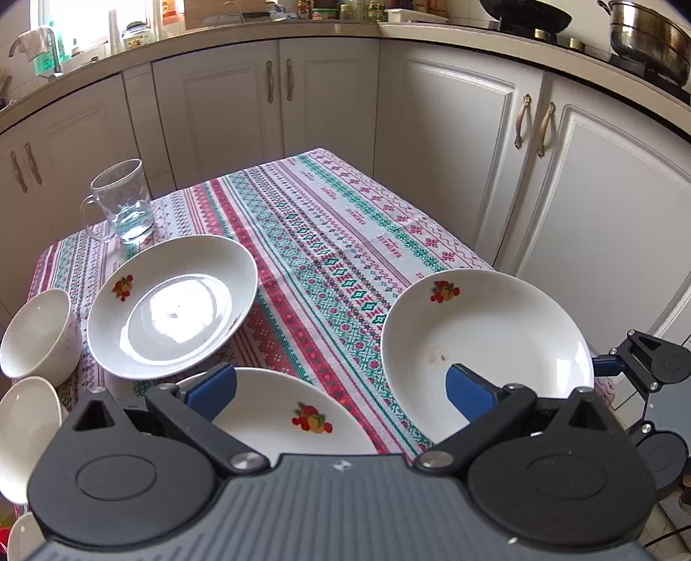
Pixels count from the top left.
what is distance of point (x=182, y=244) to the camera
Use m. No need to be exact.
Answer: 0.32 m
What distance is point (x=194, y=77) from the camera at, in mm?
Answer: 698 mm
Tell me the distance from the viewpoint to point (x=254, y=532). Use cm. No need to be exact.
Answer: 4 cm
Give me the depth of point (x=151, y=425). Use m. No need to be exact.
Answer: 0.08 m
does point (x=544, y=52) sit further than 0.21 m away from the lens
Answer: yep
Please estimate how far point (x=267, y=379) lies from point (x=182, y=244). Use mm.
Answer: 205 mm
